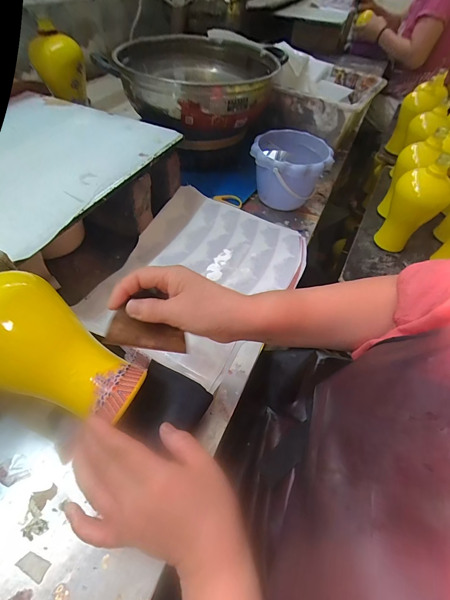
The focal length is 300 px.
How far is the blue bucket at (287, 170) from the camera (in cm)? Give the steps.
Edges: (249, 153), (333, 153)
Real size ≈ 18.3 cm
Apparent size = 333 - 249 = 84 px
Depth = focal length · real size / apparent size = 300 · 18.3 / 84 = 65.4 cm
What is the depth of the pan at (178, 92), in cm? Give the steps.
Edges: (91, 57), (275, 79)
Real size ≈ 42.3 cm
Apparent size = √((275 - 91)² + (79 - 57)²) = 185 px
Depth = focal length · real size / apparent size = 300 · 42.3 / 185 = 68.6 cm
